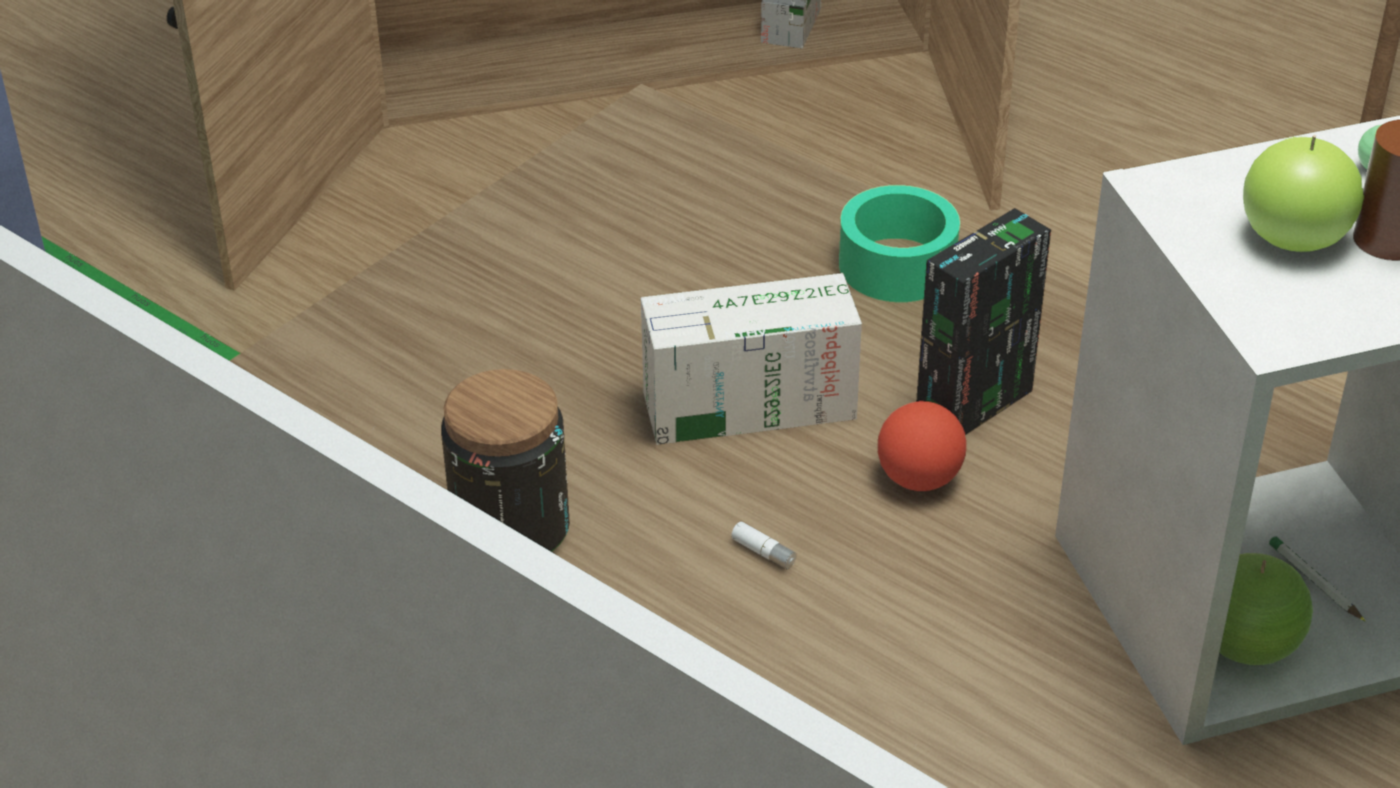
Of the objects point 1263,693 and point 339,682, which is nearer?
point 339,682

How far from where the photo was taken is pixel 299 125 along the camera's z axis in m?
3.040

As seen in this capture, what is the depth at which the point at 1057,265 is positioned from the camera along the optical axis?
3.022 metres

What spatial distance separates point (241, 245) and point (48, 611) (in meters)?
1.469

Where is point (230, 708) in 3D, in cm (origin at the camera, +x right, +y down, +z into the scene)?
(-29.6, 19.8, 144.1)

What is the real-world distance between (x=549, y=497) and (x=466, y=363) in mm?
241

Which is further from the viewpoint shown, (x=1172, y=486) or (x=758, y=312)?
(x=758, y=312)

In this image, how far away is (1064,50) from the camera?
11.209 feet

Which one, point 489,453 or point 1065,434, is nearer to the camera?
point 489,453

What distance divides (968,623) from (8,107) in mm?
1200

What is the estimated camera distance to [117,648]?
4.955 ft

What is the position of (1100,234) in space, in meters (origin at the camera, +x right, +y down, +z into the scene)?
(0.262, -0.104, 1.494)

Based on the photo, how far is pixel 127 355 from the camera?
1.272 metres

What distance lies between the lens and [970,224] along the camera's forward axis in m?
3.092

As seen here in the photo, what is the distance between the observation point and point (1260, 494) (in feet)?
5.567

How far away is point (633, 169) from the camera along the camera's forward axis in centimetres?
203.9

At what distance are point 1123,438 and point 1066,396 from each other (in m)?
0.279

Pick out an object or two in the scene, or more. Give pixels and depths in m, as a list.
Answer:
- jar (509, 452): 1.590 m
- pencil (1315, 577): 1.622 m
